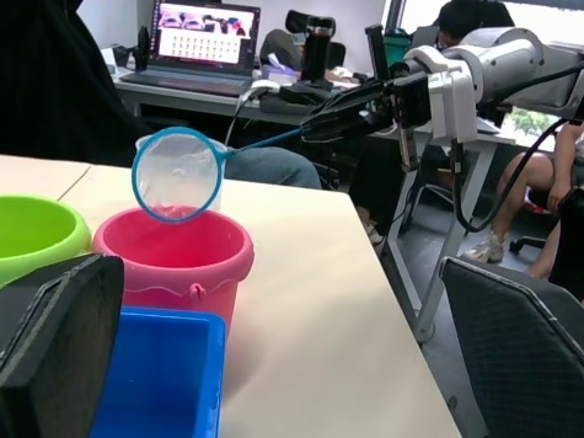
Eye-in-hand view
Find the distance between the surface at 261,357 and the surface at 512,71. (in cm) Just about 30.9 cm.
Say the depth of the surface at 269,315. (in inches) 17.2 in.
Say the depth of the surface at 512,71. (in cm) Approximately 40.7 cm.
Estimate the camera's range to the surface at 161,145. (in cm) That's 37.7 cm.
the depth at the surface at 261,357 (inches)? About 15.0 in.
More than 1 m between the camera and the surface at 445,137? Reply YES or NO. NO.
